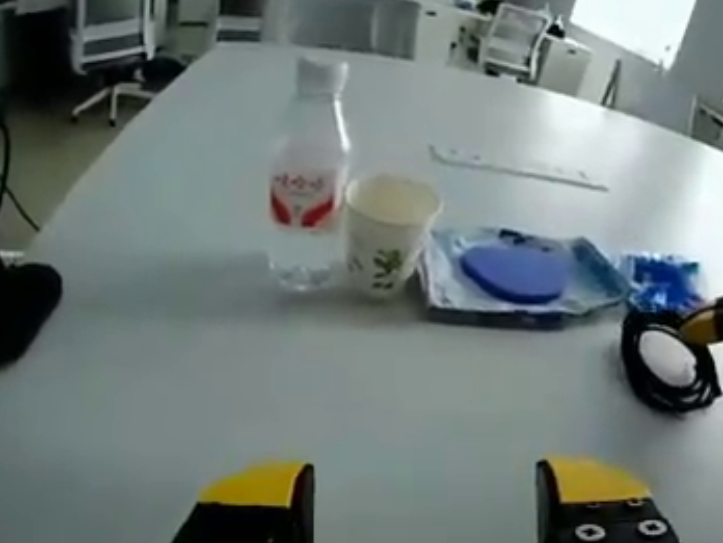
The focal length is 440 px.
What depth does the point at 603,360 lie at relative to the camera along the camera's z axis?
1.054ft

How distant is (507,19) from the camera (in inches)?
111.17

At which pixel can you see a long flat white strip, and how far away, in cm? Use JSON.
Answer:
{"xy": [516, 169], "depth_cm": 58.8}

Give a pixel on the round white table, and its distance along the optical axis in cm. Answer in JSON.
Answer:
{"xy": [167, 400], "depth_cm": 25.0}

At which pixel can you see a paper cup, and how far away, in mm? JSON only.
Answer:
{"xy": [395, 231], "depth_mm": 301}

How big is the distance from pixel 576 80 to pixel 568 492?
12.350 ft

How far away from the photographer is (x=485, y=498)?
22.7cm

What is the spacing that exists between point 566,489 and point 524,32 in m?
3.586

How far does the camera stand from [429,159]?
56.5cm

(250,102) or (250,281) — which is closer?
(250,281)

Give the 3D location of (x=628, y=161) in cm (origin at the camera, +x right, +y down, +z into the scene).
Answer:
(53.1, -22.7, 74.7)

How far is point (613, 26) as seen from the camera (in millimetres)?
3023

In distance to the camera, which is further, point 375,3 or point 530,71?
point 530,71

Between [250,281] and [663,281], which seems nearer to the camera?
[250,281]

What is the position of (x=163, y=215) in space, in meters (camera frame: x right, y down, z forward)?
(-0.194, -0.053, 0.393)

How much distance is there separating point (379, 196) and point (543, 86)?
3.432 meters

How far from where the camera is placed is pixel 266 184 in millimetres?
457

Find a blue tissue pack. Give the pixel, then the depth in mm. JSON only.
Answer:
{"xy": [659, 283], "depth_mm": 404}

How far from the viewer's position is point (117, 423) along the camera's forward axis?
0.230m

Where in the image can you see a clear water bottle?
(306, 194)

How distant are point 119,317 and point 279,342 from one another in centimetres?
12.6

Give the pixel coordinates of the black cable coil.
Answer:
(672, 356)

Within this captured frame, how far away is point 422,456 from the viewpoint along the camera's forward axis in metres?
0.246
